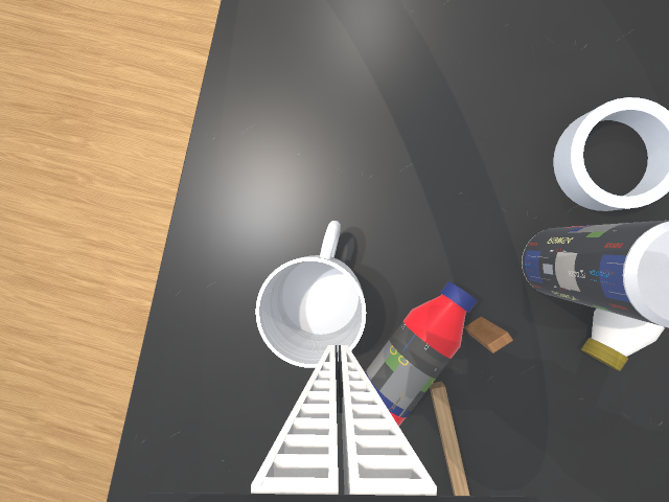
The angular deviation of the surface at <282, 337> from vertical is 1 deg.
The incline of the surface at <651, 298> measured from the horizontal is 0 deg.
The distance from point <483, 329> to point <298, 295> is 0.178 metres.
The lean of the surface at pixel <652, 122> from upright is 1 deg.
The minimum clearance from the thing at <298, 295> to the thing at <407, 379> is 0.033 metres.
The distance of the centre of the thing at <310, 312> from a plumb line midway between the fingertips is 0.026 metres.
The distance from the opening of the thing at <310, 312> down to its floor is 0.072 metres.
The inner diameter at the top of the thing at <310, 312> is 0.082 metres.
